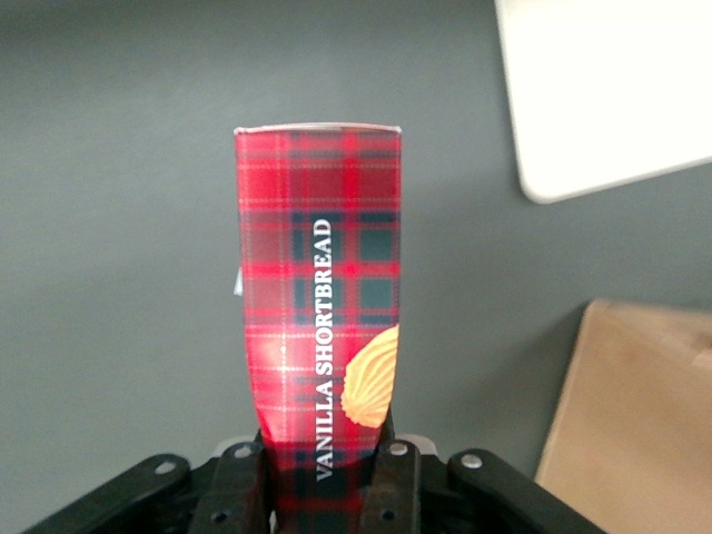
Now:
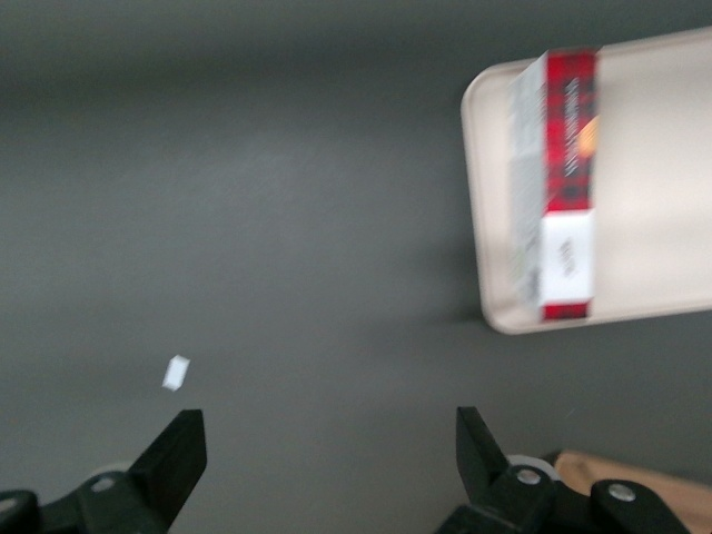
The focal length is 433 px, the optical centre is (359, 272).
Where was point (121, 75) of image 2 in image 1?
out of view
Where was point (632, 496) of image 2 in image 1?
on the gripper
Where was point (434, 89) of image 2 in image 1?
out of view
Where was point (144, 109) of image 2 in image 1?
[185, 23]
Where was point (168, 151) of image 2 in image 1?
[214, 65]
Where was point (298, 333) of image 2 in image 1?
hidden
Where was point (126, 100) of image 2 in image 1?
[166, 15]
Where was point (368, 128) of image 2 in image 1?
[405, 28]
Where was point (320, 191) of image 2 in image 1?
[364, 93]
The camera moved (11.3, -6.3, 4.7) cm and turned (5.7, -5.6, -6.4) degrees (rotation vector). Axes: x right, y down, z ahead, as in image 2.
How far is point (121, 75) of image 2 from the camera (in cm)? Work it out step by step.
In image 1: out of view, so can't triangulate
Depth by eye ≈ 43.8 cm
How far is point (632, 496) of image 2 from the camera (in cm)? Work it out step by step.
In image 1: it moves with the camera, so can't triangulate
Depth by eye ≈ 9.2 cm
